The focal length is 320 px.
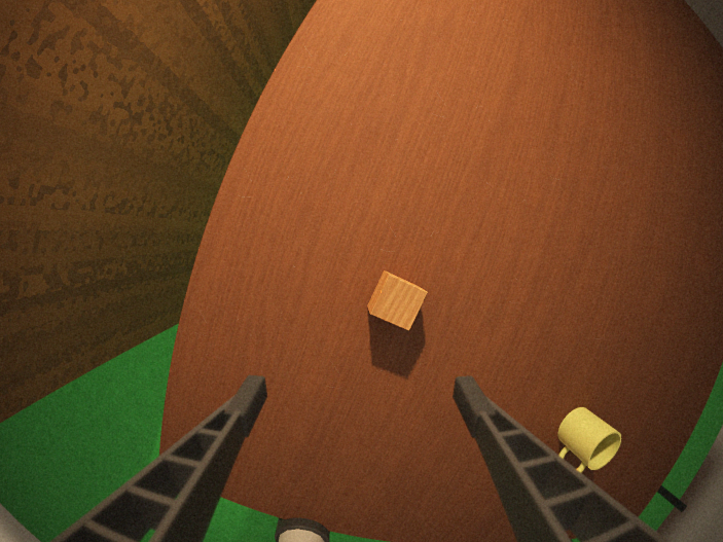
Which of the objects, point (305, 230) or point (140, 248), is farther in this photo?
point (140, 248)

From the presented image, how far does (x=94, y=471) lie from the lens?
4.185 ft

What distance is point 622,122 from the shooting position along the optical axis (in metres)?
0.361

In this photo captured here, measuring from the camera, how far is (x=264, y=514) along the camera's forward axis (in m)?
1.336

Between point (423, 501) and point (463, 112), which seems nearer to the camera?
point (463, 112)

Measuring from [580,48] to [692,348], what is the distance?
64.9 centimetres

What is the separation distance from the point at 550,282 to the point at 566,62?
34.5cm

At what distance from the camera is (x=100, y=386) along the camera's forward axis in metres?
1.228

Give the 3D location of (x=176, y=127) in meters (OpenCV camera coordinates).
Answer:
(-0.398, -0.309, 0.560)

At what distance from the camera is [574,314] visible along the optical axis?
38.3 centimetres

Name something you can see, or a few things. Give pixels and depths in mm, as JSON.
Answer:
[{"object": "block", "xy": [396, 300], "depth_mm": 322}, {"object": "mug", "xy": [586, 437], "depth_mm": 338}]

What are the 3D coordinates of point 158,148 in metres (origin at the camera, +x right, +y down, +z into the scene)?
(-0.418, -0.252, 0.535)

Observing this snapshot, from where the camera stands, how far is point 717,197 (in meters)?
0.387

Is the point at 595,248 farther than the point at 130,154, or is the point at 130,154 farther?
the point at 130,154

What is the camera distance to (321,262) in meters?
0.360

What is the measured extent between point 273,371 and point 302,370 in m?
0.038

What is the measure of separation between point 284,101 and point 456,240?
265mm

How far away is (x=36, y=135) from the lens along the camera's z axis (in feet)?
0.763
